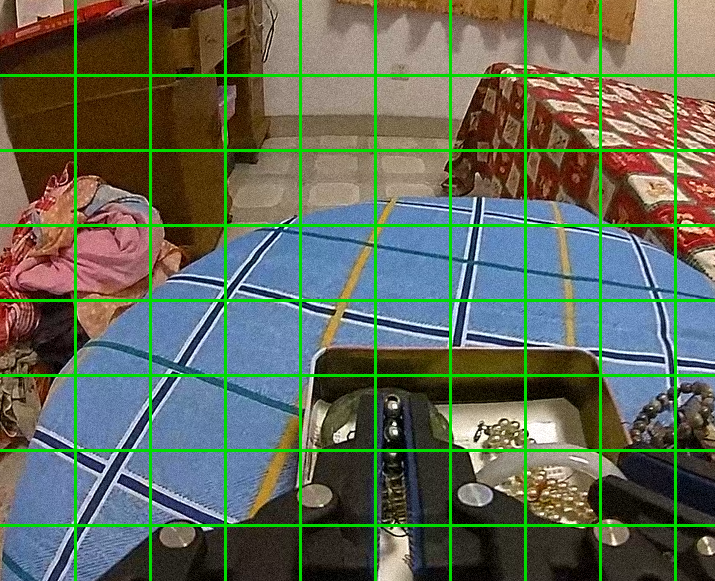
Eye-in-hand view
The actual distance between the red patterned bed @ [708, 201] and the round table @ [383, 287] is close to 52.4 cm.
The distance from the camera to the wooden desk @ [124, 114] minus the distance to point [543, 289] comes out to 63.7 cm.
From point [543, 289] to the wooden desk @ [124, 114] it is 106.7 cm.
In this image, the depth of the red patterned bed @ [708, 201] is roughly 48.0 cm.
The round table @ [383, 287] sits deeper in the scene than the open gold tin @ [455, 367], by 9.1 cm.
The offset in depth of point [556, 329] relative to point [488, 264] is -5.0 cm.
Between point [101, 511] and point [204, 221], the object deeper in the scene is point [204, 221].
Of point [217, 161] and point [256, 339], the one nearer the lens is point [256, 339].
